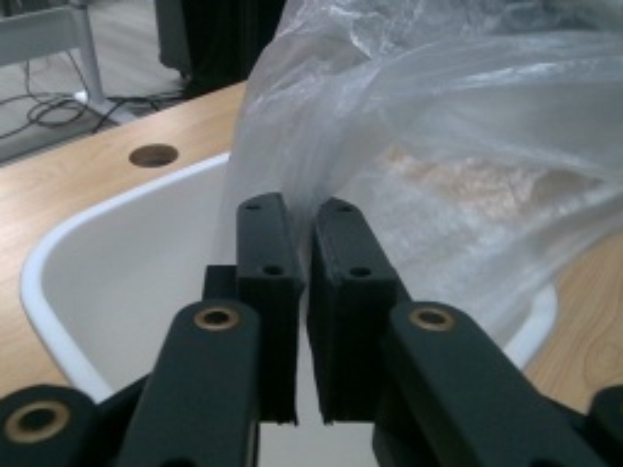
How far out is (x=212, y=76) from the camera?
6.209 ft

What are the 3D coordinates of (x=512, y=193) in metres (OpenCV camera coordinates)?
(0.047, -0.009, 0.129)

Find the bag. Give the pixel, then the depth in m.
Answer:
(502, 147), 0.123 m

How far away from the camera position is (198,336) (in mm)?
68

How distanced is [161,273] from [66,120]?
198.5 cm

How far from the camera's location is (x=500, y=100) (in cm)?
12.0

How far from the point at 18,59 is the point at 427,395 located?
2.014 m

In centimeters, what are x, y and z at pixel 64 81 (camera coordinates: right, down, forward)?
(-106.1, -65.4, 220.0)

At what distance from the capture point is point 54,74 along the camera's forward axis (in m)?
2.262

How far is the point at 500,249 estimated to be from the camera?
12.6 centimetres

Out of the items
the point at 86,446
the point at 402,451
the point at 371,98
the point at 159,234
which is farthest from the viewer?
the point at 159,234

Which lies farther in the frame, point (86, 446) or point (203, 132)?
point (203, 132)

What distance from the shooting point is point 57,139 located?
5.892ft

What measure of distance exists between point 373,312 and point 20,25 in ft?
6.462

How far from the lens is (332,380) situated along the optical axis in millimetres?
82

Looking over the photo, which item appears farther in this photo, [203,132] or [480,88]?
[203,132]

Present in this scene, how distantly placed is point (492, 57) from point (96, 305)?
0.135 m

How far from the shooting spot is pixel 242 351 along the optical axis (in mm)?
65
